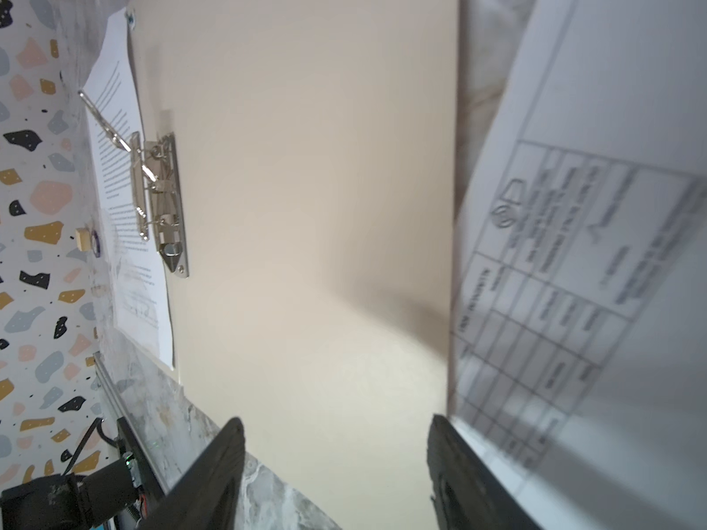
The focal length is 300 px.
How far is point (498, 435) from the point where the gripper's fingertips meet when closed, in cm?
5.2

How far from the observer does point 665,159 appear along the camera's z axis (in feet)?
0.22

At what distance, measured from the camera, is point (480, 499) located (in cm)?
6.5

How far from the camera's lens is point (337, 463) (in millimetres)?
143

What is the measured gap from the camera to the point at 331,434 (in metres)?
0.14

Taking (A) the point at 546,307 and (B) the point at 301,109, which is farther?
(B) the point at 301,109

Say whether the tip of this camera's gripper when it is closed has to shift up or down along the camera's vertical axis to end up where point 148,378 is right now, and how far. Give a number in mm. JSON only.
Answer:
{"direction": "down", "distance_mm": 82}

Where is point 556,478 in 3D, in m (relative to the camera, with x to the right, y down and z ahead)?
(0.057, 0.057, 0.088)

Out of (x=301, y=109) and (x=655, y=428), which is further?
(x=301, y=109)

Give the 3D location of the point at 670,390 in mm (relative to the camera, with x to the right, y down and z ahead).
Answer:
(71, 26, 71)

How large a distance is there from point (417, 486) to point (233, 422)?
76 millimetres

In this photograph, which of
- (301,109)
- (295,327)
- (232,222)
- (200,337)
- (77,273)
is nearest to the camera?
(301,109)

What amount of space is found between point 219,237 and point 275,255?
0.192ft

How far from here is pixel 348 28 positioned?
0.10m

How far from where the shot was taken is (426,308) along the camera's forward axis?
0.338ft

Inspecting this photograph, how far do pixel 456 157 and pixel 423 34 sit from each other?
36 mm

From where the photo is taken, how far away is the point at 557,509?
0.293ft

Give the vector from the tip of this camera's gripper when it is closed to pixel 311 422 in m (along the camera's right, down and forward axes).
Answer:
(-0.015, 0.026, 0.057)

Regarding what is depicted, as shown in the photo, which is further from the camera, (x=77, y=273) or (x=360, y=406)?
(x=77, y=273)

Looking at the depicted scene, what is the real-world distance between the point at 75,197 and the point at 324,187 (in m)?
0.68

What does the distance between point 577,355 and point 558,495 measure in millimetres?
40

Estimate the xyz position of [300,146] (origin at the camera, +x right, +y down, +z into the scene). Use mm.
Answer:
(-23, -48, 128)

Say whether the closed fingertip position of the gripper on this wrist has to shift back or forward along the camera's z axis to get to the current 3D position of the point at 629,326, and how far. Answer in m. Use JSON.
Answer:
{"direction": "back", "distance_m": 0.021}

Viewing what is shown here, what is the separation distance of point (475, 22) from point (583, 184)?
0.164 feet

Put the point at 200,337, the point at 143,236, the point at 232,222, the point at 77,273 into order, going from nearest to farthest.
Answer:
the point at 232,222 → the point at 200,337 → the point at 143,236 → the point at 77,273

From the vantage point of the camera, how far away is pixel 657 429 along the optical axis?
0.07 m

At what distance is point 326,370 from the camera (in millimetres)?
138
